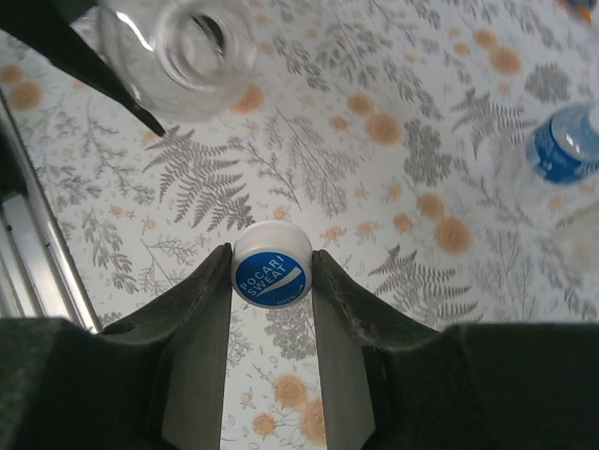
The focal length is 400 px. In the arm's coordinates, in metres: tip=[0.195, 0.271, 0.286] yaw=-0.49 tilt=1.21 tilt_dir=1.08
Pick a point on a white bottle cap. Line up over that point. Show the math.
White bottle cap: pixel (271, 265)
Spot straight below the gripper: (273, 256)
Offset right in the picture ≈ -0.001 m
Offset up in the picture ≈ -0.006 m
Picture right, in the arm's axes = (cos(yaw), sin(yaw)) = (cos(-0.49), sin(-0.49)) = (0.882, -0.471)
Picture up, in the arm's axes = (-sin(yaw), cos(yaw)) = (0.471, 0.882)
Move = offset right * picture right + offset up * picture up = -0.001 * (0.882, -0.471) + (-0.006) * (0.471, 0.882) = (-0.004, -0.005) m
Target = tip + move = (0.195, 0.271) + (-0.004, -0.005) = (0.191, 0.266) m
Length of the move = sqrt((-0.004)^2 + (-0.005)^2) = 0.006 m
Lined up to begin with (within 0.02 m)? 0.006 < 0.02, so yes
